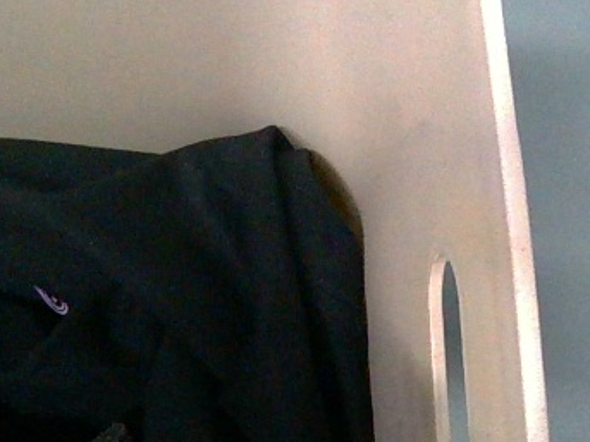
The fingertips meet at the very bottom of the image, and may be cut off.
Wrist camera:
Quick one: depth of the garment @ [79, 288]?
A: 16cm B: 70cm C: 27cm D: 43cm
C
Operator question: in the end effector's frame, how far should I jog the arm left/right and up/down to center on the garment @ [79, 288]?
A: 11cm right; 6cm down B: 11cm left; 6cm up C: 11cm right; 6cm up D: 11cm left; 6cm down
D
